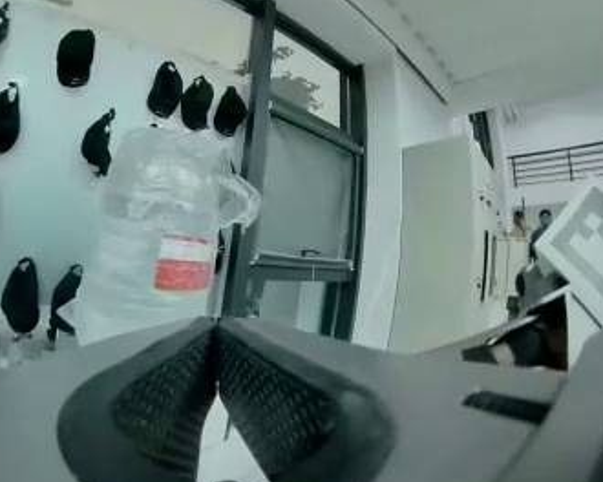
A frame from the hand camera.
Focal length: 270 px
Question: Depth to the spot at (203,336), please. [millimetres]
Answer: 103 mm

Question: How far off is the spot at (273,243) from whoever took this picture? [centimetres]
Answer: 138.5 cm

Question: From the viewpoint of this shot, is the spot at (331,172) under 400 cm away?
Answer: yes

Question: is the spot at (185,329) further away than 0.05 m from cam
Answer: yes

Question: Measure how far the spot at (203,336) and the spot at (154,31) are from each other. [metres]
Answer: 1.372 m

